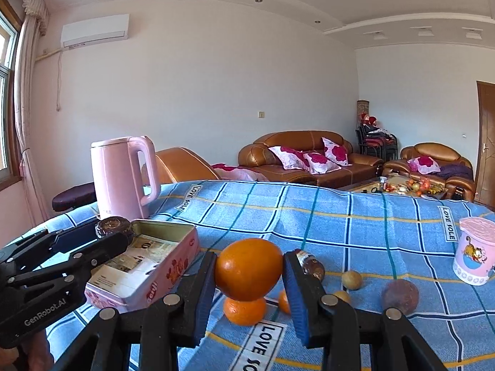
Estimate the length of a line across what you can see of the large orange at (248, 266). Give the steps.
Real size: about 3.3 cm
Edge pixels: (248, 238), (248, 301)
Size in the image = 301 - 238 = 63 px
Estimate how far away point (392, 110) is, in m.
3.258
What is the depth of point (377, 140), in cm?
321.9
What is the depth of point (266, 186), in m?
0.526
